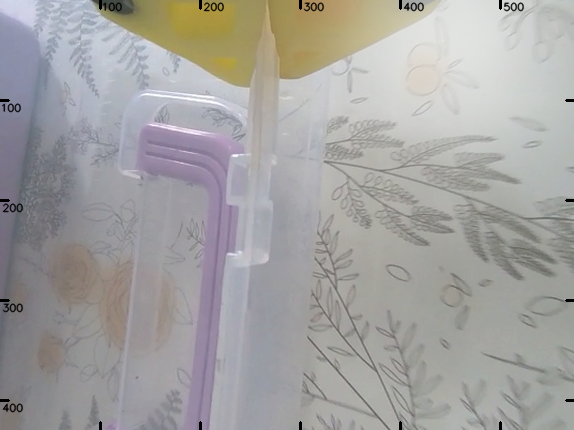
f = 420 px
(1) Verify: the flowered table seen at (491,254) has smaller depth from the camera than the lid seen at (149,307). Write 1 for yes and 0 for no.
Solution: 1
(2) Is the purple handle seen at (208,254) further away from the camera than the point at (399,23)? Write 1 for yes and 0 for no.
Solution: 1
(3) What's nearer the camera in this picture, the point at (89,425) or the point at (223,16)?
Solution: The point at (223,16).
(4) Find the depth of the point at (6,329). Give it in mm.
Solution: 205mm.
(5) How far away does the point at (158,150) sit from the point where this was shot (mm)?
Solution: 173mm.
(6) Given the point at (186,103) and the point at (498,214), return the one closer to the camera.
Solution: The point at (498,214).
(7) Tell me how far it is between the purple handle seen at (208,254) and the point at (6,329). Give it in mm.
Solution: 128mm.
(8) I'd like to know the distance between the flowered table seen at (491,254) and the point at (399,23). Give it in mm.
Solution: 78mm.
